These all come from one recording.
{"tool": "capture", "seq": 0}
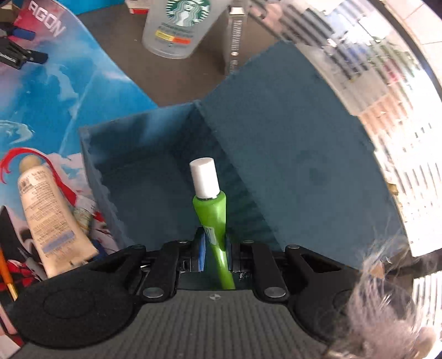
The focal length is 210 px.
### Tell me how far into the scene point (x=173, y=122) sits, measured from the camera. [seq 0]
188 mm

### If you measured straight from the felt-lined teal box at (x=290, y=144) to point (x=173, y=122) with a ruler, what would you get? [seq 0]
109 mm

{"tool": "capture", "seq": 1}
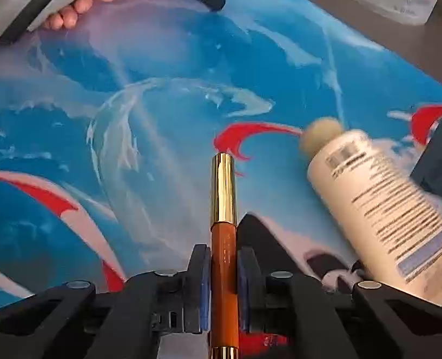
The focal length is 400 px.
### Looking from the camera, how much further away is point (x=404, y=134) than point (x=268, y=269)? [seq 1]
83 mm

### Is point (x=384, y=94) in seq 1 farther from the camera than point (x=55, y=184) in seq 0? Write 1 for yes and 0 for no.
1

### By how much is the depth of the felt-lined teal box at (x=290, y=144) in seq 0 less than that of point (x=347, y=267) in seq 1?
40 mm

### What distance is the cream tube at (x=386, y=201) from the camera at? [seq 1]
182 mm

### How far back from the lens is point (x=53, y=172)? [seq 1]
210 mm

